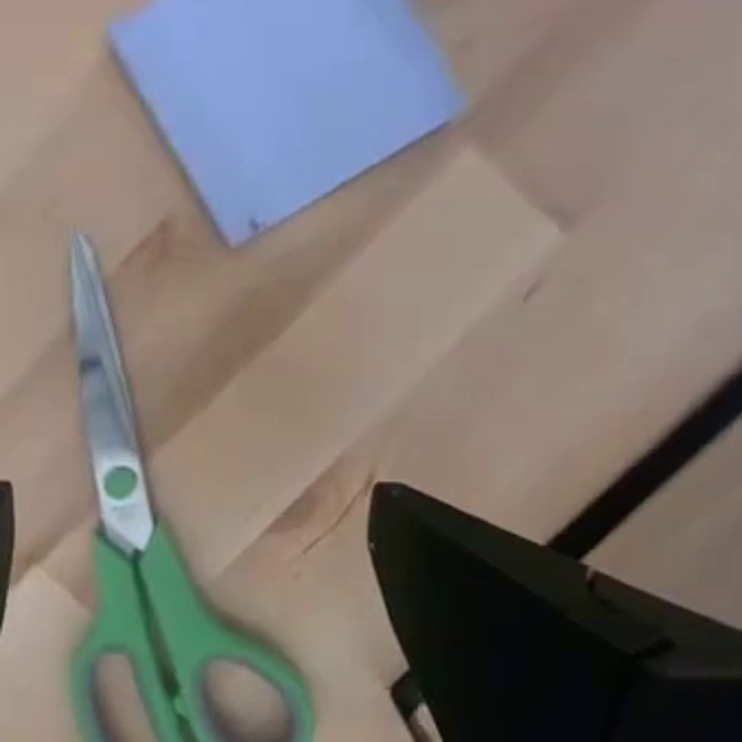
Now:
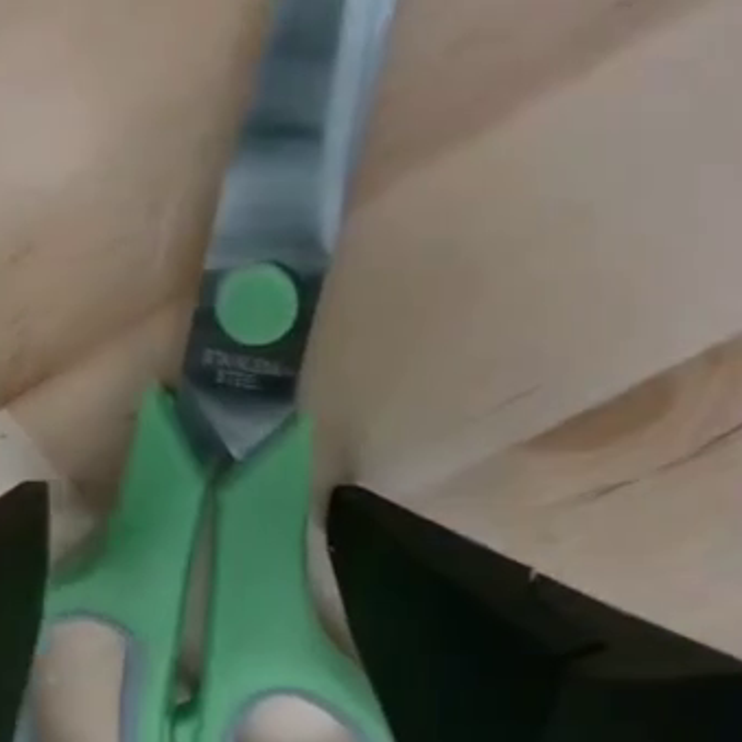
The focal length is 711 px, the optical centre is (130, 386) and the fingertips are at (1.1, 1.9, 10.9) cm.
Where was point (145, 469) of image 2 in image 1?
[100, 574]
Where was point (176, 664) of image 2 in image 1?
[160, 667]
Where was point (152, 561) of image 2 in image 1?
[121, 610]
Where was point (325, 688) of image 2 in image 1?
[236, 651]
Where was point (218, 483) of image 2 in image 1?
[136, 560]
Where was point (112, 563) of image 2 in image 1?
[96, 620]
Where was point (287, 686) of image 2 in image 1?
[215, 653]
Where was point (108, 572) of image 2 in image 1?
[104, 623]
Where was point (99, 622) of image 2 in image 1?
[113, 653]
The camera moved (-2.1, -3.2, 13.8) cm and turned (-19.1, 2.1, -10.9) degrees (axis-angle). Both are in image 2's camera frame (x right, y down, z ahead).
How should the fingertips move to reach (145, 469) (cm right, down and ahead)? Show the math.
Match in image 1: (100, 574)
Lens distortion: small
Without the rotation = (100, 574) rotated by (19.1, -2.1, 10.9) degrees = (63, 323)
Shift in y = 323 − 469 = -146 px
Pixels from centre = 323 − 386 = -63 px
Depth = (focal length × move down − pixels from centre × move ahead) ÷ shift = (711 × (-3.2) − (-63) × 13.8) ÷ (-146) = (-2275.2 − (-869.4)) ÷ (-146) = -1405.8 ÷ (-146) = 9.6 cm
Right of the camera = (x − centre x) × depth ÷ focal length = (145 − 130) × 9.6 ÷ 711 = 0.2 cm
Down from the camera = (y − centre y) × depth ÷ focal length = (469 − 386) × 9.6 ÷ 711 = 1.1 cm
Offset = (right, down, depth) − fingertips = (0.2, 1.1, 9.6) − (1.1, 1.9, 10.9) = (-0.9, -0.8, -1.3) cm
Would closing now pinch that exact spot? maybe
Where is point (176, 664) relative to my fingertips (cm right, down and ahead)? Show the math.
Match in image 1: (160, 667)
Lens distortion: small
Without the rotation = (160, 667) rotated by (19.1, -2.1, 10.9) degrees = (104, 416)
Shift in y = 416 − 664 = -248 px
Pixels from centre = 416 − 386 = 30 px
Depth = (focal length × move down − pixels from centre × move ahead) ÷ shift = (711 × (-3.2) − 30 × 13.8) ÷ (-248) = (-2275.2 − 414) ÷ (-248) = -2689.2 ÷ (-248) = 10.8 cm
Right of the camera = (x − centre x) × depth ÷ focal length = (176 − 130) × 10.8 ÷ 711 = 0.7 cm
Down from the camera = (y − centre y) × depth ÷ focal length = (664 − 386) × 10.8 ÷ 711 = 4.2 cm
Offset = (right, down, depth) − fingertips = (0.7, 4.2, 10.8) − (1.1, 1.9, 10.9) = (-0.4, 2.3, -0.1) cm
Would closing now pinch that exact spot? no
